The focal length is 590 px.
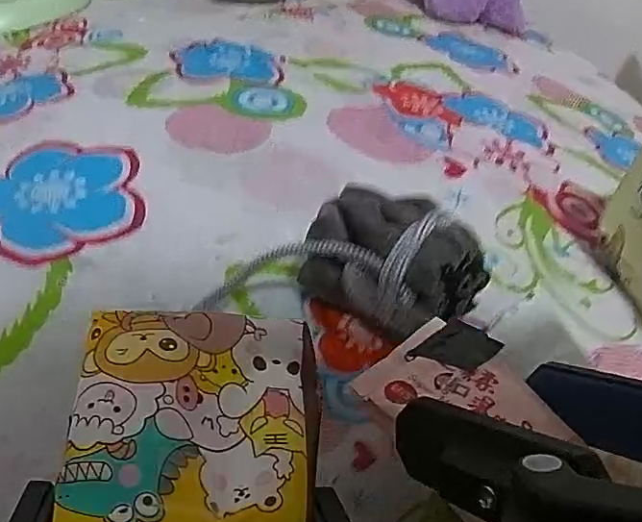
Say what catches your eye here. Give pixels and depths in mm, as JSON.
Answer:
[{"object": "yellow cartoon-print tissue pack", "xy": [189, 433], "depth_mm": 106}]

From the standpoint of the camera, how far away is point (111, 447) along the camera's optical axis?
99 millimetres

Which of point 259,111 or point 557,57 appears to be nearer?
point 259,111

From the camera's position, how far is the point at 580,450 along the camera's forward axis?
91 millimetres

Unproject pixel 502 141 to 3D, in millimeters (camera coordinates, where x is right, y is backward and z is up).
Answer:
(110, -340, 72)

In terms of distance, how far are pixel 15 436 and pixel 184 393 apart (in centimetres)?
6.8

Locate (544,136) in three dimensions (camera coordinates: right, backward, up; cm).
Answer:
(14.9, -36.4, 8.3)

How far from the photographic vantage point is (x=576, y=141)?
0.37 meters

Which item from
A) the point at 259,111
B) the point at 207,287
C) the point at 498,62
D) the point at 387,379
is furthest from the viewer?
the point at 498,62

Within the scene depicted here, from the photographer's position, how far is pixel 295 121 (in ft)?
1.02

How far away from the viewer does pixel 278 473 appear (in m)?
0.10

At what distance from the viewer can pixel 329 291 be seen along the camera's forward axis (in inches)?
7.70

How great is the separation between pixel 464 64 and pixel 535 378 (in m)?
0.35

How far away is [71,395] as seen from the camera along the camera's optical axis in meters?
0.16

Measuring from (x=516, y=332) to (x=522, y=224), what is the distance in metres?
0.08

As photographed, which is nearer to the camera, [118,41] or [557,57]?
[118,41]

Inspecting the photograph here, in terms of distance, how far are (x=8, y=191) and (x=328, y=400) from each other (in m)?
0.17

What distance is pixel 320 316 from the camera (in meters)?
0.20
